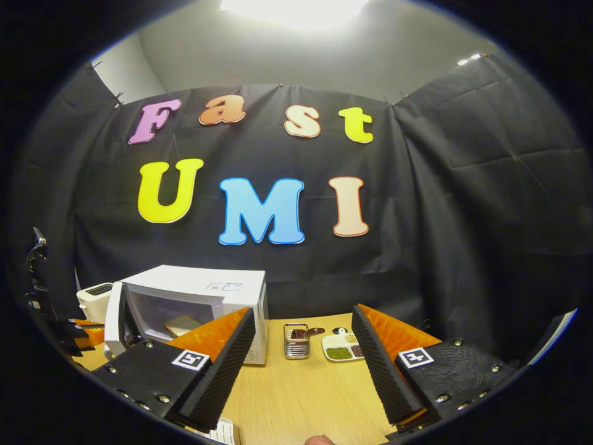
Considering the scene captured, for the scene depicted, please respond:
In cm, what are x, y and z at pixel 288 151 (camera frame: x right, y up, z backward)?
(-3.9, 36.0, -83.5)

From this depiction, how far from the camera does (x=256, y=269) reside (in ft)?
2.498

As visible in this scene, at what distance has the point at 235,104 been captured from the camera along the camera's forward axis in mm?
809

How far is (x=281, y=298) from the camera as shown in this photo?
762 mm

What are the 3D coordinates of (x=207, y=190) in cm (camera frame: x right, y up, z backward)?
(-36.8, 15.1, -75.3)

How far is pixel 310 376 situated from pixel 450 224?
0.828 m

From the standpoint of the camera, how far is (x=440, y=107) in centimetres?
63.4

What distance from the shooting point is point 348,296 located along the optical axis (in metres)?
0.800

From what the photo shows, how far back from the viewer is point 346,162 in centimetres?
87.7

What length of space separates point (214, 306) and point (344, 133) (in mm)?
990

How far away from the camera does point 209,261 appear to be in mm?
730

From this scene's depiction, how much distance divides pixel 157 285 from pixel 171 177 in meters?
0.552

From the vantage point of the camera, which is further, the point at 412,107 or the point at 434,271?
the point at 412,107

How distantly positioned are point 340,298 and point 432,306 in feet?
1.474

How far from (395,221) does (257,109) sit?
0.927 m

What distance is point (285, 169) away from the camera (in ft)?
2.705

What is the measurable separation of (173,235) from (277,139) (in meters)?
0.658

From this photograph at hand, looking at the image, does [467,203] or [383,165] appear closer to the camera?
[467,203]

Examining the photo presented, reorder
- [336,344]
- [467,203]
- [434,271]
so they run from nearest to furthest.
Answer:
[336,344]
[467,203]
[434,271]

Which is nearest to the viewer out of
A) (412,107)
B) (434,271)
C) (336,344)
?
(336,344)

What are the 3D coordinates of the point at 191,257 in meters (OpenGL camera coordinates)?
(-0.431, -0.159, -0.715)

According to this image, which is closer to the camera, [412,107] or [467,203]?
[467,203]

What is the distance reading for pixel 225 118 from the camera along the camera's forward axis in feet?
2.600
